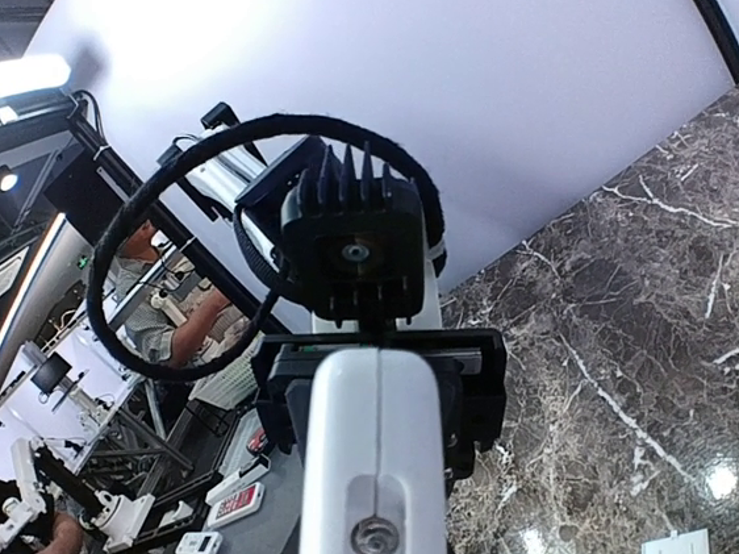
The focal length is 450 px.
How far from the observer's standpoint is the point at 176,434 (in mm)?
3408

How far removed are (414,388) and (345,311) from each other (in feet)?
0.204

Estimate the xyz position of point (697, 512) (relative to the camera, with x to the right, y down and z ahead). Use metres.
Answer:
(0.228, 0.161, 0.224)

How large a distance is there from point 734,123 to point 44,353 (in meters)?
4.044

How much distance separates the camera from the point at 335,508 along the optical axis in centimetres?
8.0

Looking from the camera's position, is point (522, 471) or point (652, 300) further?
point (652, 300)

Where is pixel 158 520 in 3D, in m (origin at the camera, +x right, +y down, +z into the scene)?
(-0.483, 0.553, 0.848)

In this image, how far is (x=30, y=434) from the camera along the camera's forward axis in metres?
2.608

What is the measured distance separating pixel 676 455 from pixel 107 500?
43.33 inches

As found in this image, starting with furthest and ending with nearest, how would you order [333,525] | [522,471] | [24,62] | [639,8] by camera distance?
[639,8]
[24,62]
[522,471]
[333,525]

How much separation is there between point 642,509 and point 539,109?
58.6cm

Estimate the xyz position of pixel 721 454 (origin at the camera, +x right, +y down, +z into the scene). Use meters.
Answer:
(0.257, 0.127, 0.241)

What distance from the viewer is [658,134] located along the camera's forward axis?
627mm

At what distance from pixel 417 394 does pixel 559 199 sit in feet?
2.299

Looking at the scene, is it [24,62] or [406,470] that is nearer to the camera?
[406,470]

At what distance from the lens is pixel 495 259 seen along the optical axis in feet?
2.385

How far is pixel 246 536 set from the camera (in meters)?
0.587

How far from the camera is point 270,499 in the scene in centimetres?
62.6

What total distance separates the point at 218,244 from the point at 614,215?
680 mm

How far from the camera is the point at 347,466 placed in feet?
0.271

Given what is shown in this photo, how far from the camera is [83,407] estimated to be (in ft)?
9.146

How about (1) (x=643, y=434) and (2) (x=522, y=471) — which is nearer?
(1) (x=643, y=434)

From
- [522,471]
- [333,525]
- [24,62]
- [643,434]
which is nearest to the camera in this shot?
[333,525]
